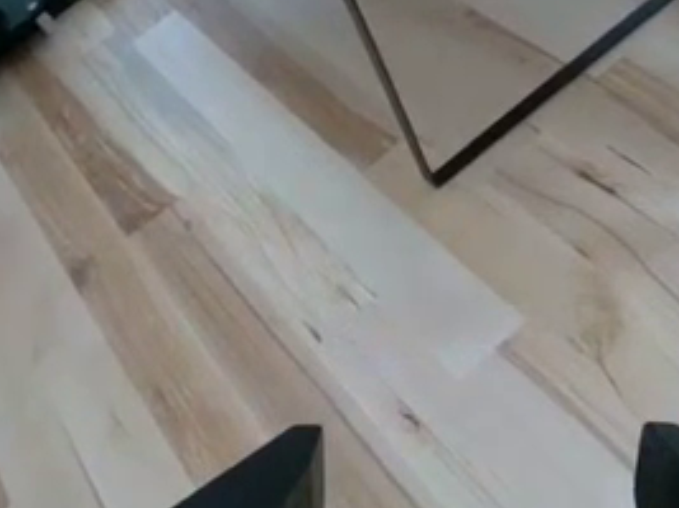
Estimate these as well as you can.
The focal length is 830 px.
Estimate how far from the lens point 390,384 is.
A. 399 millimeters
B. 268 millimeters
A
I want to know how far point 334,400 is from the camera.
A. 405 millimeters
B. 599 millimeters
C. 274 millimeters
A
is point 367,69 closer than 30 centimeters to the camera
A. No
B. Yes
A
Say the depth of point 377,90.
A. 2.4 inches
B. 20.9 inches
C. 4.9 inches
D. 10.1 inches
B
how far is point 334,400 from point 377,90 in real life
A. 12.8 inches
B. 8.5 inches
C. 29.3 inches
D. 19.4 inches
B
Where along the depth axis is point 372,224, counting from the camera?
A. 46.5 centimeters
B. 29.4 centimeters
A
